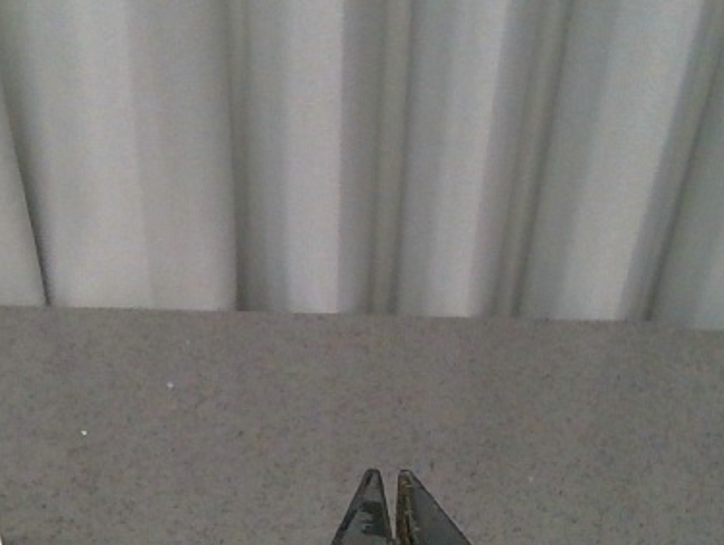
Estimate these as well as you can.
From where the picture was taken, the surface at [176, 142] is about 61 cm away.
The camera is separated from the surface at [398, 341] by 66 cm.
Relative to the camera, the surface at [375, 72] sits at a depth of 63 cm.
The surface at [705, 526] appears at a camera distance of 49 cm.
As the crow flies, the surface at [375, 72] to the surface at [176, 142] is 17 cm.
Seen from the camera, of the surface at [304, 511] and the surface at [535, 171] the further one is the surface at [535, 171].
